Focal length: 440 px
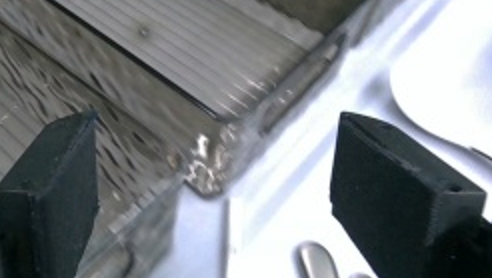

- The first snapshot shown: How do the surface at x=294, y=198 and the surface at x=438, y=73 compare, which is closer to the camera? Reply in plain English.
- That's the surface at x=294, y=198.
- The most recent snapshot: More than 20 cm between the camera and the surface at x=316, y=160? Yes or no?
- Yes.
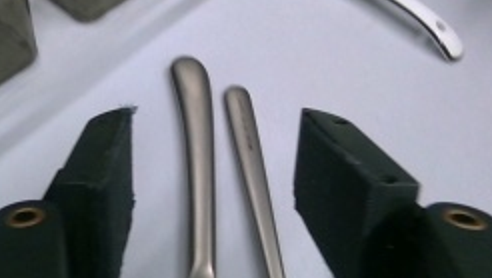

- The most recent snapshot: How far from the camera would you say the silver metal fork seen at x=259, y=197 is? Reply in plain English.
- Roughly 18.9 cm.
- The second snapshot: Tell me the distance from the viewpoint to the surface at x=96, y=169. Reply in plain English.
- I'd estimate 7.5 cm.
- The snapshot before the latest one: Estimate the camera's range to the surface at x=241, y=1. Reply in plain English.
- 35.3 cm, roughly.
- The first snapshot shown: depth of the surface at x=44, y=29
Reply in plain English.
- 24.0 cm or so.
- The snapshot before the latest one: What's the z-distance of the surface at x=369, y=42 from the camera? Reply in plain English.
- Its depth is about 35.4 cm.
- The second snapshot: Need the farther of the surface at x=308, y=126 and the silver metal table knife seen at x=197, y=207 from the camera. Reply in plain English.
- The silver metal table knife seen at x=197, y=207 is further.
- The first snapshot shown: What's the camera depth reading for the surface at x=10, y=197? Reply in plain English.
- 6.4 cm, roughly.
